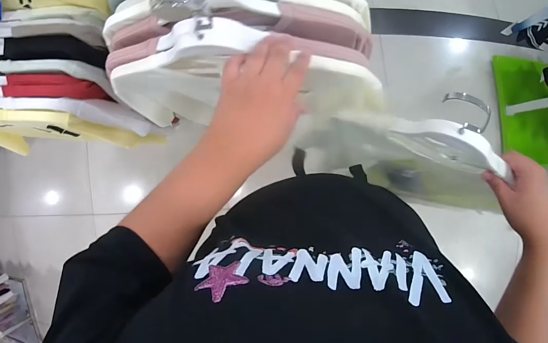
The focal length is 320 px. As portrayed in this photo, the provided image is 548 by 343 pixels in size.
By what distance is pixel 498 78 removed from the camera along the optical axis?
1382 millimetres

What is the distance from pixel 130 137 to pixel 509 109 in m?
1.659

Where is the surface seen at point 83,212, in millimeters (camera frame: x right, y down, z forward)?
(-1222, 259, 1774)

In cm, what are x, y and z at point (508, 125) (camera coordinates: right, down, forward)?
(122.2, -24.8, 131.4)

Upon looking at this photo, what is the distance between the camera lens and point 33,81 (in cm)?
47.5

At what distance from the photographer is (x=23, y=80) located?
1.543ft

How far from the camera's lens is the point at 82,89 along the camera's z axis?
1.721 ft

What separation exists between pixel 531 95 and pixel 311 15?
175.9cm

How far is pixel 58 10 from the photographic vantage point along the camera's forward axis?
0.491 meters

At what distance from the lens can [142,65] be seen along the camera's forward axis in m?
0.445

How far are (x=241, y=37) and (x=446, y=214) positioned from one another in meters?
1.534

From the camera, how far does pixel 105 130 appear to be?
0.632 m

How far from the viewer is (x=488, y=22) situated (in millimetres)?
1483

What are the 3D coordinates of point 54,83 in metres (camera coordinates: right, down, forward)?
(-0.421, -0.176, 0.490)

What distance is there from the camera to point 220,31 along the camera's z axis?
35.8 centimetres
